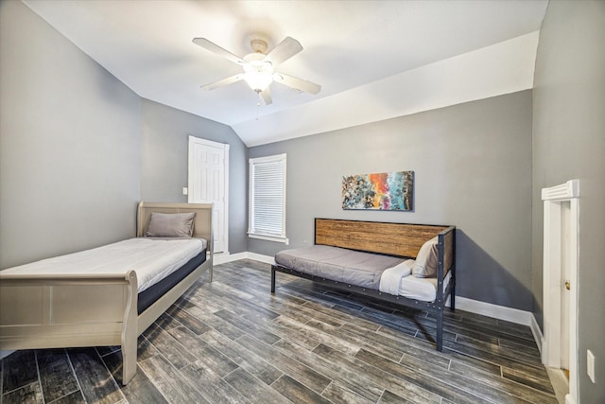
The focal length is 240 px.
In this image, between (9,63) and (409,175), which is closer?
(9,63)

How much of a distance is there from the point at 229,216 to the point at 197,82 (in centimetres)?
249

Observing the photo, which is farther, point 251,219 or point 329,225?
point 251,219

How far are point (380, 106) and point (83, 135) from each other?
3.52 meters

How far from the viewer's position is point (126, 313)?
159cm

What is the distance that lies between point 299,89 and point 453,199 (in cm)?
221

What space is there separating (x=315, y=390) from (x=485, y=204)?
2568 millimetres

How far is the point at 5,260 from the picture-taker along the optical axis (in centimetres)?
182

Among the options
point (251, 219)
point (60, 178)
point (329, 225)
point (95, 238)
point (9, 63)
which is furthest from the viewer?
point (251, 219)

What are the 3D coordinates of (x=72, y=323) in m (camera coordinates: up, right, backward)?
(-0.77, -1.47, -1.55)

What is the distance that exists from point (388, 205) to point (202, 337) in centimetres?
269

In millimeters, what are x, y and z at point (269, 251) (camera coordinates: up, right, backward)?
(-980, -650, -4836)

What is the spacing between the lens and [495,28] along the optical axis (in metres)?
2.07

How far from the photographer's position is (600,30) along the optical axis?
1.03m

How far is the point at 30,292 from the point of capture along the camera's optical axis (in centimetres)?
151

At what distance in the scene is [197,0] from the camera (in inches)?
71.0

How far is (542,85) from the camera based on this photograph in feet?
6.72

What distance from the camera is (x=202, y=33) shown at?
2.18 m

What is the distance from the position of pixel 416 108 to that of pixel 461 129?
1.98 ft

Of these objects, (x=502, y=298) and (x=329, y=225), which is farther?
(x=329, y=225)

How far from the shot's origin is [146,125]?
12.1ft

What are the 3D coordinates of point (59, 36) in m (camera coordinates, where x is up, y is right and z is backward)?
(1.52, -2.24, -2.24)

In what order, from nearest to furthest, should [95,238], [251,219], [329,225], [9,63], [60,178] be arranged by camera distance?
[9,63] → [60,178] → [95,238] → [329,225] → [251,219]
